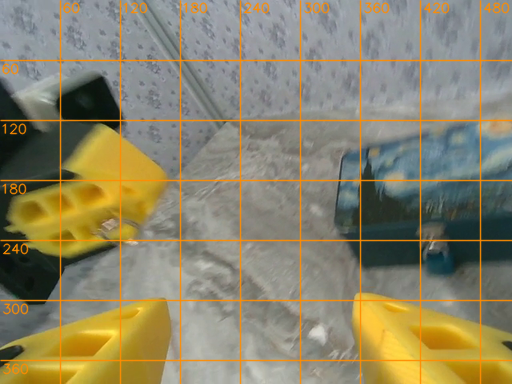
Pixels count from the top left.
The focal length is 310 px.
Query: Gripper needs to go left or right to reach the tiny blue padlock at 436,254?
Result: right
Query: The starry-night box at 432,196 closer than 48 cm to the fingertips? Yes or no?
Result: yes
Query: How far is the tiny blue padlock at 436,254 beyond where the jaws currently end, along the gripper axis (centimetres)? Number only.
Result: 16.9
